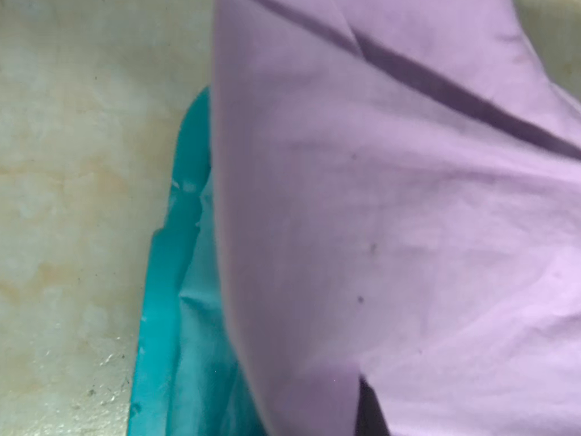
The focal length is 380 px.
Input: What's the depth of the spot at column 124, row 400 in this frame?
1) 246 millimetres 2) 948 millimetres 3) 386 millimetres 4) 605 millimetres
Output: 1)
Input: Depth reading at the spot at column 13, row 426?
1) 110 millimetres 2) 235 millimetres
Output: 2)
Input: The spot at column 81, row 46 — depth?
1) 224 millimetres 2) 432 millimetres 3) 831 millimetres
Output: 1)
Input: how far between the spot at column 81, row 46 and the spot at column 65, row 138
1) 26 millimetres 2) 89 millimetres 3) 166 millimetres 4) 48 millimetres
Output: 4)
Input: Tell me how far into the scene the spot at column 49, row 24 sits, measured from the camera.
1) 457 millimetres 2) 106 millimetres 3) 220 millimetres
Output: 3)
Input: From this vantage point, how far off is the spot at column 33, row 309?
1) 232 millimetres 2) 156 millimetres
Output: 1)
